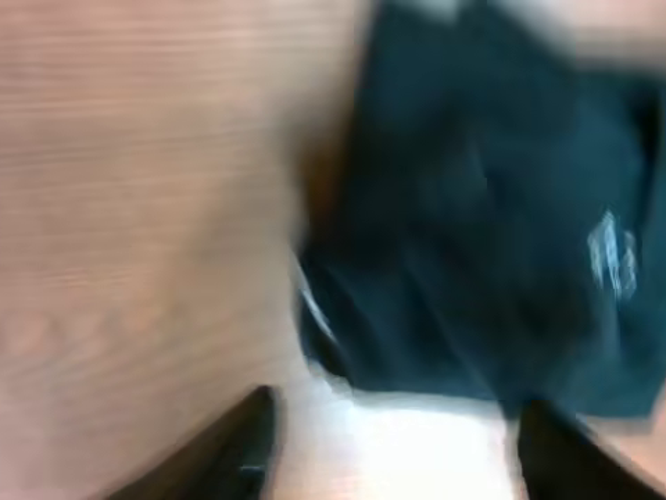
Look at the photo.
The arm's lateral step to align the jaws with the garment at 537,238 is 0.055 metres right.
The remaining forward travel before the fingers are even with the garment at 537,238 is 0.091 metres.
